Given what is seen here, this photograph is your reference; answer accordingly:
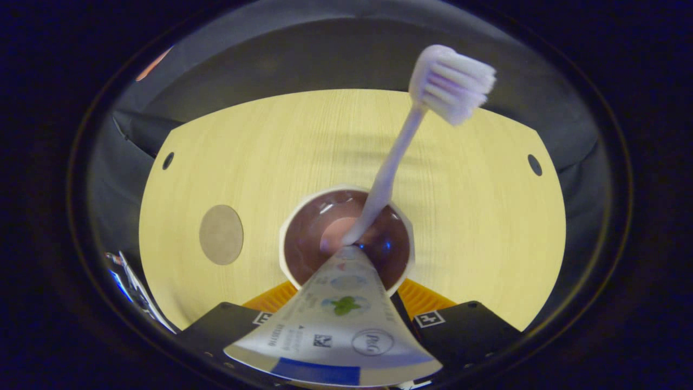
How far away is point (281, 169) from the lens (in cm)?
21.1

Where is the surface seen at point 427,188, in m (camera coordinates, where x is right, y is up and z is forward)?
(0.098, 0.014, 0.195)

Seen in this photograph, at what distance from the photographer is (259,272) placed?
17.3cm

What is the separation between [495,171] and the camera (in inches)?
7.72

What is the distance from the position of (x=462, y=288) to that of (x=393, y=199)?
0.161 metres

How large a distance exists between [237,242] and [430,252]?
0.233m

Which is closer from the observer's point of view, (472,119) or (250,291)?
(250,291)

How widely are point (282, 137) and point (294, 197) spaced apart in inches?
4.27

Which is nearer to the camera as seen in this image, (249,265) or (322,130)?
(249,265)

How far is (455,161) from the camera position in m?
0.204

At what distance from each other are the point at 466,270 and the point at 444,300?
0.435ft

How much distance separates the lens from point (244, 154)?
0.223m

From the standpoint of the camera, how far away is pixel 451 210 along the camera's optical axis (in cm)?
18.6

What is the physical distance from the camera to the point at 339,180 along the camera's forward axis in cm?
20.3

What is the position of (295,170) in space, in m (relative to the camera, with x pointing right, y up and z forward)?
(-0.066, 0.041, 0.210)

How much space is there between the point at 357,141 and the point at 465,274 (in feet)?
0.794

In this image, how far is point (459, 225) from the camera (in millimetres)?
179

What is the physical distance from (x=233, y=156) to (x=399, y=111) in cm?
27.4

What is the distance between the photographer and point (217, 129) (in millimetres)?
252

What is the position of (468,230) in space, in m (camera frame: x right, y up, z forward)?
(0.150, -0.044, 0.177)

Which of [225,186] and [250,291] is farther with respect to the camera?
[225,186]
